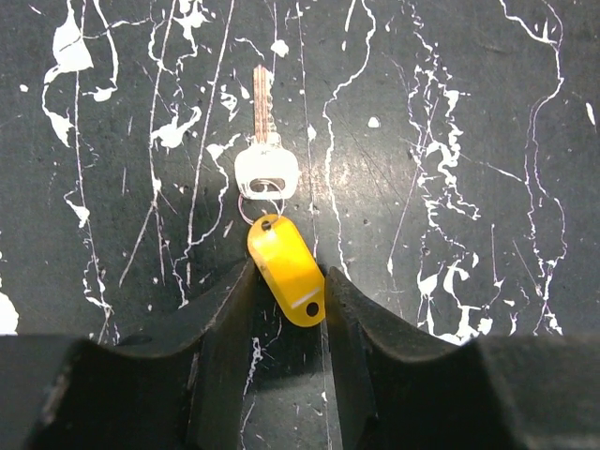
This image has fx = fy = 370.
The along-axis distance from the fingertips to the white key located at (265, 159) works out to 35 millimeters.
